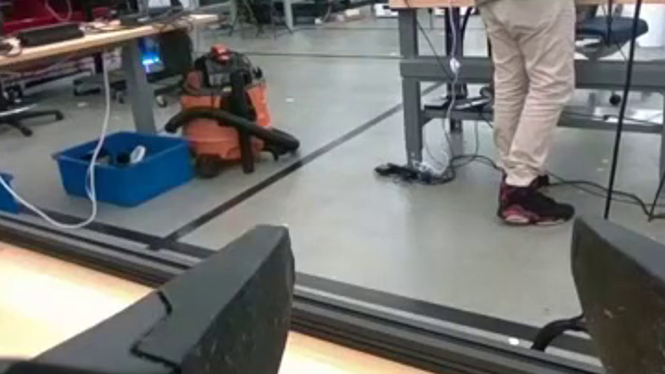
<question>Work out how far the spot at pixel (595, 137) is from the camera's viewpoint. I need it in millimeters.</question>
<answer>2718</answer>
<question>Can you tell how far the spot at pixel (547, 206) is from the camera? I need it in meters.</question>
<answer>2.092</answer>
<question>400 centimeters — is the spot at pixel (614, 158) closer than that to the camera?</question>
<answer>Yes.</answer>
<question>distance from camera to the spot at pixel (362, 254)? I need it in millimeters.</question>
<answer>2063</answer>
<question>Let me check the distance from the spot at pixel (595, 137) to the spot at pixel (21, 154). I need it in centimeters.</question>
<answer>299.5</answer>
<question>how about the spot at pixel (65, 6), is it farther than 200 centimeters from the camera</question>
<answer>Yes.</answer>
